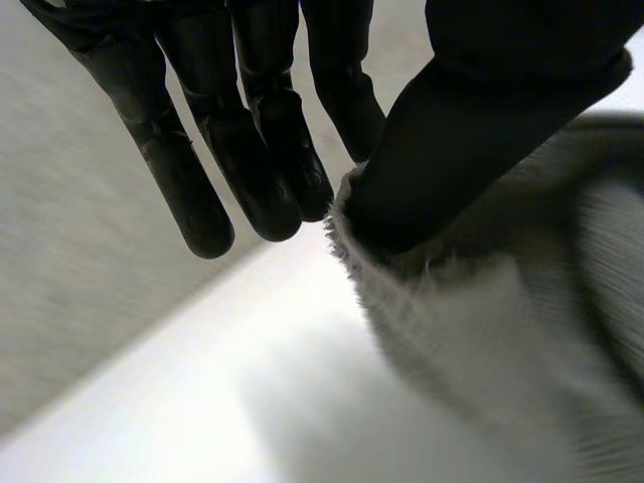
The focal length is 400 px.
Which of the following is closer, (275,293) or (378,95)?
(275,293)

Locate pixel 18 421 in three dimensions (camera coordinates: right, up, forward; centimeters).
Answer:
(-35.3, -20.4, 45.4)

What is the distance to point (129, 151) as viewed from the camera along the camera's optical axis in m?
0.479

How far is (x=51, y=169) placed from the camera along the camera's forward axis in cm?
44.5

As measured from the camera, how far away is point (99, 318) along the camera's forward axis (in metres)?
0.482

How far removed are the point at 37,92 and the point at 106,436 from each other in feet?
1.219

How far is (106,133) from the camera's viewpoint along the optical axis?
46.6 centimetres

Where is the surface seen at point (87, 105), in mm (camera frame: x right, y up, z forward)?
(-274, 162, 454)

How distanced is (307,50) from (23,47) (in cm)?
34.3

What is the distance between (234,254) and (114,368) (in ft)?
0.675

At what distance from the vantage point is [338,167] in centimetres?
61.5

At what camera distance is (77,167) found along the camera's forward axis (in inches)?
17.96

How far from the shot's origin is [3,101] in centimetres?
41.9

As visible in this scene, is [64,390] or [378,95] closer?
[64,390]

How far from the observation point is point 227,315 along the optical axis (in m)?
0.459

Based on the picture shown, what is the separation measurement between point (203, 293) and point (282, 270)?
0.126m

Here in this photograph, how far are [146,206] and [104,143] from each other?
0.087m

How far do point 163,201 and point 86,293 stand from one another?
0.143 m

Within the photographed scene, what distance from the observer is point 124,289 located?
49.2cm

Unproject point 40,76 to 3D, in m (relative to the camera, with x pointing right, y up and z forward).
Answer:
(-0.311, 0.185, 0.431)

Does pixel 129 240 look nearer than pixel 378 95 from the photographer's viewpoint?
Yes
